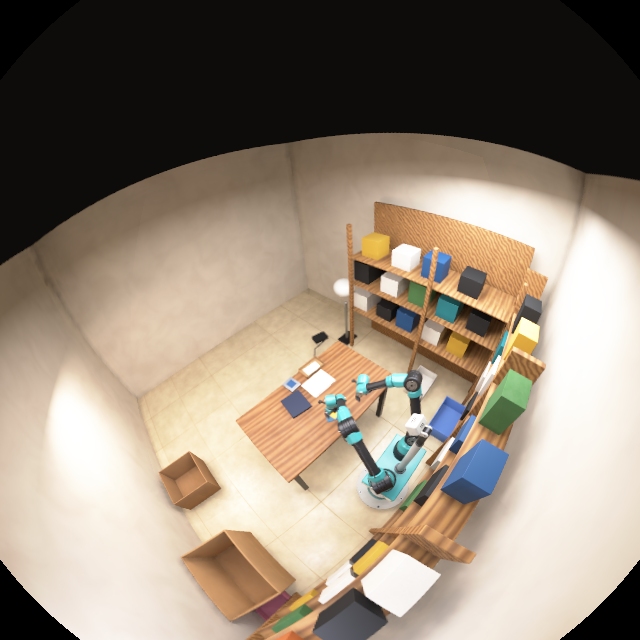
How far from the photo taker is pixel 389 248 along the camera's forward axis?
278.0cm

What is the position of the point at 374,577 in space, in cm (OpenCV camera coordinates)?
(17.7, 83.9, 44.4)

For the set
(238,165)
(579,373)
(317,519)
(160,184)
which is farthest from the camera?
(238,165)

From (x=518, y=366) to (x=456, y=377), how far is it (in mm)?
2226

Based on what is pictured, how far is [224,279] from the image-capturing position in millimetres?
3488

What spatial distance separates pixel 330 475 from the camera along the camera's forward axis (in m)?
2.177

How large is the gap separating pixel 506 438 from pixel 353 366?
160.6 centimetres

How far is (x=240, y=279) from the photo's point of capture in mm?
3701

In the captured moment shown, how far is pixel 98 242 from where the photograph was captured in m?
1.897

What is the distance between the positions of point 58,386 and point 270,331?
3.243 metres

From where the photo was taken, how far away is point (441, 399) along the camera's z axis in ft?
8.854

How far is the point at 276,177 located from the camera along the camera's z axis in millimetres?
3295

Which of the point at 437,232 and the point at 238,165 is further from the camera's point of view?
the point at 238,165

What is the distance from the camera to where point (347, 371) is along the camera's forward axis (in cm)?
228.8

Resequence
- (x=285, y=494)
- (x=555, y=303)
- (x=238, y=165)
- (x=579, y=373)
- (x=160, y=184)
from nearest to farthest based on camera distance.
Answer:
(x=579, y=373) → (x=555, y=303) → (x=285, y=494) → (x=160, y=184) → (x=238, y=165)

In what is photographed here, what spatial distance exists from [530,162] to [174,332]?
4773mm

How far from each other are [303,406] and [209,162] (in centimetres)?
316.6

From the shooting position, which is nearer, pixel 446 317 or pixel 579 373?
pixel 579 373

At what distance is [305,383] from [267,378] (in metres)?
1.247

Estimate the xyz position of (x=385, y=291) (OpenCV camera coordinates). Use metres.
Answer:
(0.745, -0.324, 2.657)

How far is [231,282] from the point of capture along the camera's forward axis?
3602 millimetres

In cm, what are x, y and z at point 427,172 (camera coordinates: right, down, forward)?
(113.2, -155.3, 203.2)

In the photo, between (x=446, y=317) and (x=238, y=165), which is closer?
(x=446, y=317)
